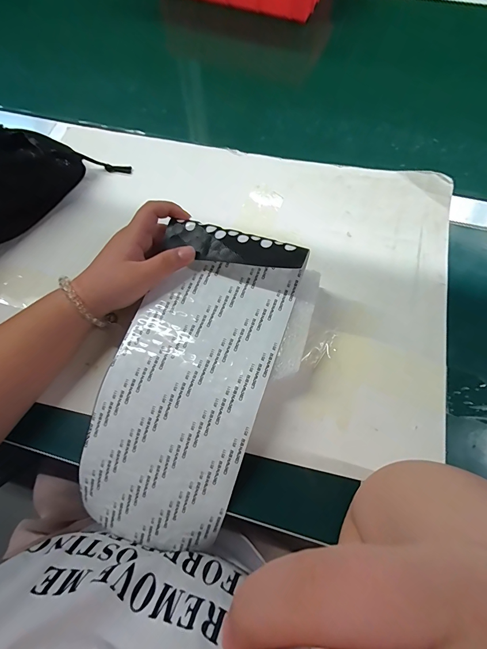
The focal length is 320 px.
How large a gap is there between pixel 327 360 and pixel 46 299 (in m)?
0.265

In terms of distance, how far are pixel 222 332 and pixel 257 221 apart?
6.18 inches

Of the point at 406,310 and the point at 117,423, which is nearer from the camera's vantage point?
the point at 117,423

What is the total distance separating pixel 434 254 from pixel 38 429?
17.40 inches

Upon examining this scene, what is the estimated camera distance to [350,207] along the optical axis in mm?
374

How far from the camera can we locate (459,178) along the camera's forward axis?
390 millimetres

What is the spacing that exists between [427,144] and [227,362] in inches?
15.12

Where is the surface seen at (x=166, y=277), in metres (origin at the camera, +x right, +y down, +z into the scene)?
(-0.071, -0.043, 0.298)

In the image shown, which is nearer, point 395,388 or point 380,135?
point 395,388

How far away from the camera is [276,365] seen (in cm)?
27.7

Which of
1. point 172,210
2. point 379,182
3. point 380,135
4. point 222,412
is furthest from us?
point 380,135

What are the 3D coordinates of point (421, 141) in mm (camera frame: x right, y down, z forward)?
(227, -234, 413)

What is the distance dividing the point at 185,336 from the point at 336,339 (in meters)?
0.148

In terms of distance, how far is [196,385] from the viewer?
272 millimetres

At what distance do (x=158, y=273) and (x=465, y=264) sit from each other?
32.4 centimetres

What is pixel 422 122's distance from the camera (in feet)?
1.398

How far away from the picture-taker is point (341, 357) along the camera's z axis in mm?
318

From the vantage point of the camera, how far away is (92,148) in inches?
16.19

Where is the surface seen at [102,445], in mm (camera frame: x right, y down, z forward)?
(-123, 105, 283)

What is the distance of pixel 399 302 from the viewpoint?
0.338 metres

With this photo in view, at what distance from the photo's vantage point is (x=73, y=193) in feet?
1.295

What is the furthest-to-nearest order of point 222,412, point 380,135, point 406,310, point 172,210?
point 380,135, point 406,310, point 172,210, point 222,412

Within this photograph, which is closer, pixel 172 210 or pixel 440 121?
pixel 172 210
